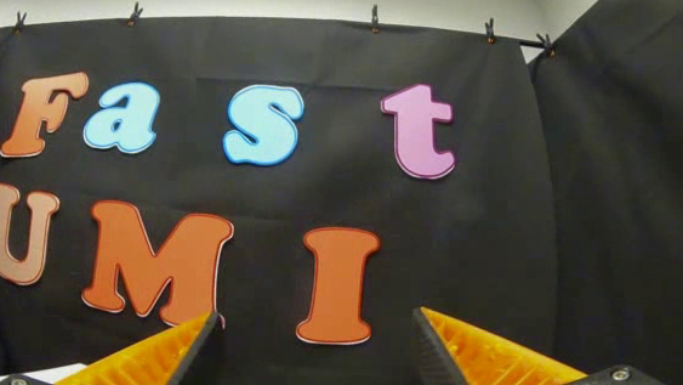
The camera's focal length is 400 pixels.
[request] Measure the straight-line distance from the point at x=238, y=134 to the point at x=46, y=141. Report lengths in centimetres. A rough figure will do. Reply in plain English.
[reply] I get 56 centimeters.
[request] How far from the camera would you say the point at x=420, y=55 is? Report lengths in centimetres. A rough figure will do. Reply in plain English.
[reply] I'd estimate 96 centimeters.
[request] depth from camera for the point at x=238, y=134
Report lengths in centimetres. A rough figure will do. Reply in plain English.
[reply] It's about 85 centimeters away.
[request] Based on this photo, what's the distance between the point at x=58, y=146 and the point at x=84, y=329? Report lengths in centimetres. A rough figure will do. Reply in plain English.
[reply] Somewhere around 54 centimeters.
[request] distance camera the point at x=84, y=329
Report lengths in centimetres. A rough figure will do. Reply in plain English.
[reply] Roughly 72 centimeters from the viewpoint.
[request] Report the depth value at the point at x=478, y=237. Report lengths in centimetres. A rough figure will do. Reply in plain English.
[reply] About 82 centimeters from the camera.
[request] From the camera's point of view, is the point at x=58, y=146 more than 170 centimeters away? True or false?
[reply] False
